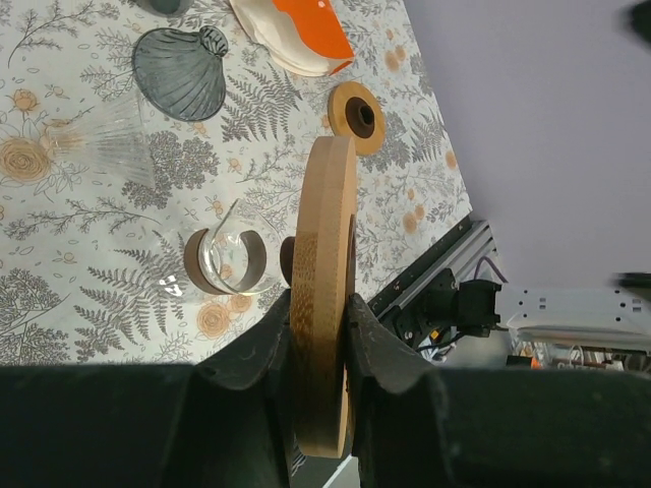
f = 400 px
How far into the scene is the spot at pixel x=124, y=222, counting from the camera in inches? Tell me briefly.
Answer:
About 15.8 in.
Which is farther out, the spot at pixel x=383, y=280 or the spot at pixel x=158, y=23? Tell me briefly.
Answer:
the spot at pixel x=383, y=280
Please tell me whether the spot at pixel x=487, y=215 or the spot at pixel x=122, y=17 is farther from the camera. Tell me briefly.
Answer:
The spot at pixel x=487, y=215 is further.
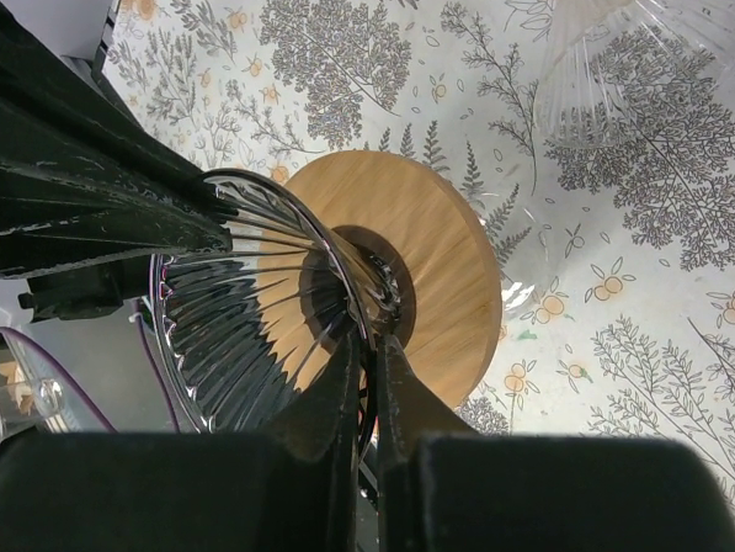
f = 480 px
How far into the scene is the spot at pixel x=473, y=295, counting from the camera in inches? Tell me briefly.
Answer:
About 6.7 in.
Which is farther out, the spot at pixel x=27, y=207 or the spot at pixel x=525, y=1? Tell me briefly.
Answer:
the spot at pixel x=525, y=1
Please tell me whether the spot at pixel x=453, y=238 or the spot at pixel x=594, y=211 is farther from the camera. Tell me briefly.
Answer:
The spot at pixel x=594, y=211 is further.
